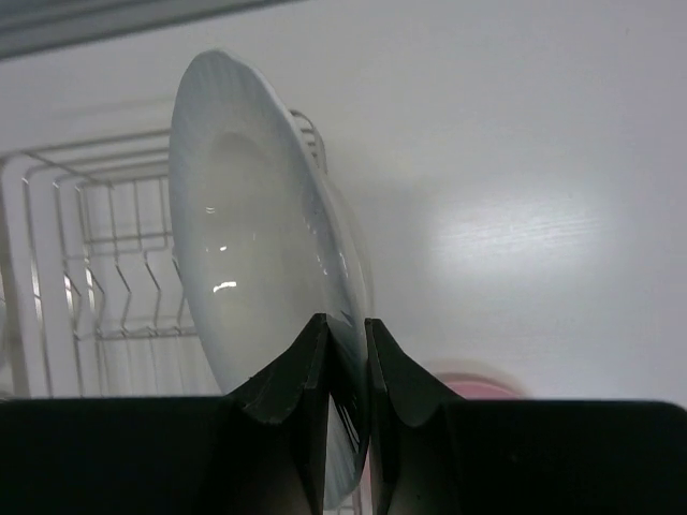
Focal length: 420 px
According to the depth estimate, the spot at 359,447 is 11.8cm from the camera.
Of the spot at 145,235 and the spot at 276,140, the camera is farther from the spot at 145,235.
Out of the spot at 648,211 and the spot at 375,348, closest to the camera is the spot at 375,348.
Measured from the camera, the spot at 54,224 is 49.8cm away.
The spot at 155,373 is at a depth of 48.5cm.
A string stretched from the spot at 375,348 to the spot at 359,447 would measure 3.2cm.
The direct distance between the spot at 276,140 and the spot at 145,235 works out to 37.8cm.
